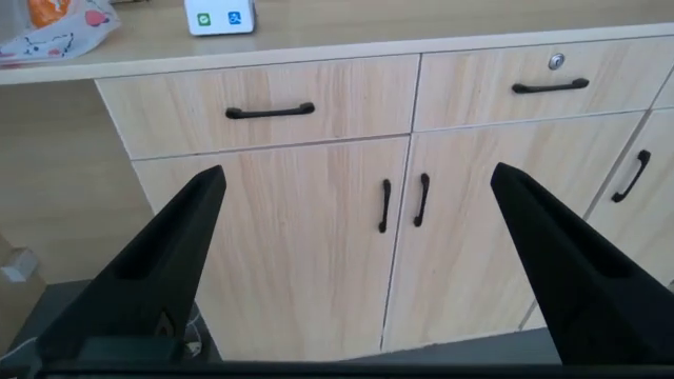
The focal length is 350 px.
- what depth is the spot at <499, 51> at
- 0.514 m
- Range to the spot at <566, 185>?
- 0.754 m
- Depth reading at the spot at <330, 172>?
- 0.613 m
- How far from the camera would you say the spot at <235, 115> is?
- 0.497 m
- How far is the spot at <16, 259> from where the picture was taken?
- 1.191 m
- From the spot at <330, 172>, how far is the spot at <499, 51>?
- 0.327 m
